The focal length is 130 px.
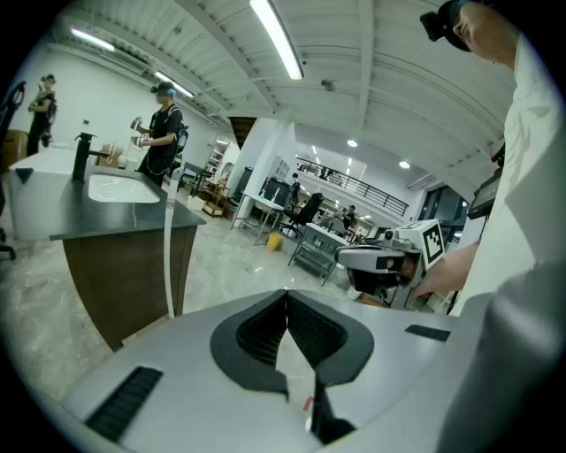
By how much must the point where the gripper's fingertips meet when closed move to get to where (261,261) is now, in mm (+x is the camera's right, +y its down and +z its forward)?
(-348, 474, 1808)

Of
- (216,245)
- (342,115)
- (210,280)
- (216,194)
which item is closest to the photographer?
(210,280)

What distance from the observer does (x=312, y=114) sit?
229.6 cm

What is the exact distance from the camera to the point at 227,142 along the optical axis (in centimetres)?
403.3

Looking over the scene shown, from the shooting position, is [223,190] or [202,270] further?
[223,190]

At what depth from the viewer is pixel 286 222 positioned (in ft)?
10.29

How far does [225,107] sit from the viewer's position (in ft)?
9.46

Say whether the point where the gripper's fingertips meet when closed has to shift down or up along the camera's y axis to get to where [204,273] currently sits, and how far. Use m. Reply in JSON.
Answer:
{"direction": "down", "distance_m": 0.418}

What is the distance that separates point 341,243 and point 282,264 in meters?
1.03

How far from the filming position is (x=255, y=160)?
10.327ft

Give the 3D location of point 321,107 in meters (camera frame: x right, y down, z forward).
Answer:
(0.705, -2.259, 2.019)

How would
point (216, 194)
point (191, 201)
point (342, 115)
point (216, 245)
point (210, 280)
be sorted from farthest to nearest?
point (216, 194), point (191, 201), point (342, 115), point (216, 245), point (210, 280)

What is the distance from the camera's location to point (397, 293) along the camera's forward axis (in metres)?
0.17

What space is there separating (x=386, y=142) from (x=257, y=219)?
3027mm

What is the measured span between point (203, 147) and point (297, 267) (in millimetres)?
4876

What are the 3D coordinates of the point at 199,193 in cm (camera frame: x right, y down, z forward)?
(-203.1, -77.4, 284.7)

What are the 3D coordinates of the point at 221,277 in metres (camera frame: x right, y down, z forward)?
(-0.636, 0.524, 1.235)

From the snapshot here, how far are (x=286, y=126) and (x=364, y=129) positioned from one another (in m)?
1.62

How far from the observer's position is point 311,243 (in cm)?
243.0

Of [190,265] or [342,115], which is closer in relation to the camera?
[190,265]

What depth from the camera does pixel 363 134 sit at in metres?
2.06

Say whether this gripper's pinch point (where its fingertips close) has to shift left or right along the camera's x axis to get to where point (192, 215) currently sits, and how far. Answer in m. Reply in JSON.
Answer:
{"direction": "left", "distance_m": 0.377}

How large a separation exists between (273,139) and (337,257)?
120.69 inches

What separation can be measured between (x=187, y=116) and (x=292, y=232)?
4763mm

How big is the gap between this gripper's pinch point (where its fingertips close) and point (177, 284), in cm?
70.2

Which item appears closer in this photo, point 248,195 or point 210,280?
point 210,280

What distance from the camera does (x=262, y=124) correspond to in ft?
9.73
